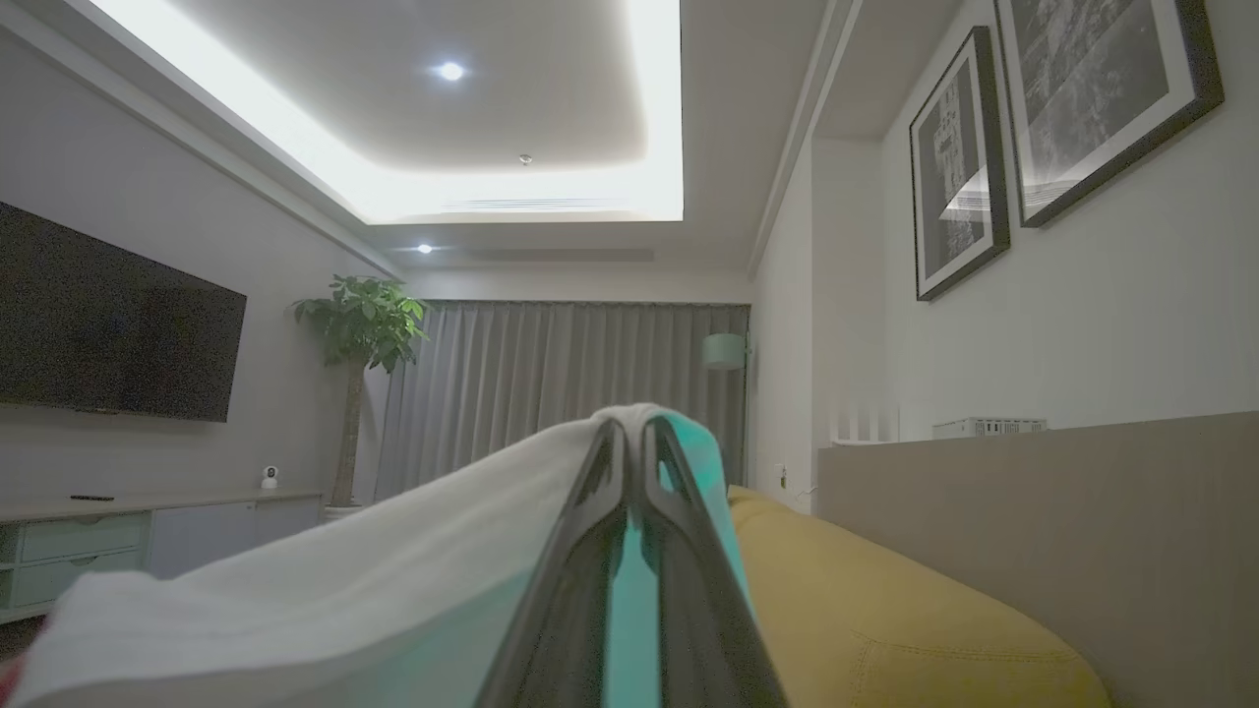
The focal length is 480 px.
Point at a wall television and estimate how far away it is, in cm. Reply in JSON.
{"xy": [109, 324], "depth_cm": 203.1}
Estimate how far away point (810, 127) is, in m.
2.045
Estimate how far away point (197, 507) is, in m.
2.153
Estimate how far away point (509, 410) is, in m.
4.076
